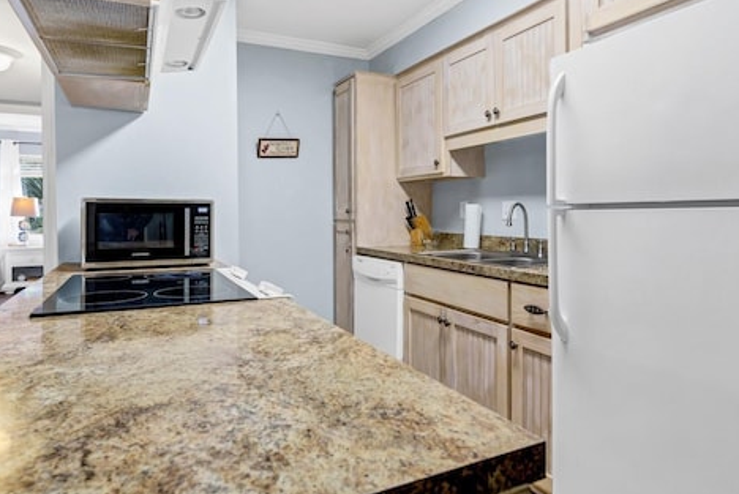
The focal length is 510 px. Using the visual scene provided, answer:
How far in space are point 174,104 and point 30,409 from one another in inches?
87.0

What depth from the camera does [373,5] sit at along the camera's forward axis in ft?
10.5

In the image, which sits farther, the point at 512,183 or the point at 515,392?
the point at 512,183

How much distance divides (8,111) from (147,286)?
175 inches

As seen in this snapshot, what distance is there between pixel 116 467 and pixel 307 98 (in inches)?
141

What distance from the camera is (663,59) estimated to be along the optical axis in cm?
120

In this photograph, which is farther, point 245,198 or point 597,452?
point 245,198

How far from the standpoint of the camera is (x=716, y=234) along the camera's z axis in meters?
1.10

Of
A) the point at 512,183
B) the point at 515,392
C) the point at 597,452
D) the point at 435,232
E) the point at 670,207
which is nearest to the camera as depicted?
the point at 670,207

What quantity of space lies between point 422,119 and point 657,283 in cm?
220

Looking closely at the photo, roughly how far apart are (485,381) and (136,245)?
160cm

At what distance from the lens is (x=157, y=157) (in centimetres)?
251

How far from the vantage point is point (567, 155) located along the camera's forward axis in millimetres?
1452

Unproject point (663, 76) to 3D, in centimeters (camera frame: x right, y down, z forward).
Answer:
(70, -40, 120)

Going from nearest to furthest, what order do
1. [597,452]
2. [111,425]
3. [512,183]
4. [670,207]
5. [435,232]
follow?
[111,425]
[670,207]
[597,452]
[512,183]
[435,232]

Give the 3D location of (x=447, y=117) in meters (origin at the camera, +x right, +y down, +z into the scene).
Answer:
(0.45, -0.75, 2.95)

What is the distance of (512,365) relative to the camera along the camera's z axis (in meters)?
2.02

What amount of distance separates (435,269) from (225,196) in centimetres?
114

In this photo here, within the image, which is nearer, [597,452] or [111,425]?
[111,425]

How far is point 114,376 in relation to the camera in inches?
27.8

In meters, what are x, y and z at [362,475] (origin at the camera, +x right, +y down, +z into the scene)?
(-0.01, 0.19, 0.44)

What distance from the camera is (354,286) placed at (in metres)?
3.43

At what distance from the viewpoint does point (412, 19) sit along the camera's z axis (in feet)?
11.1
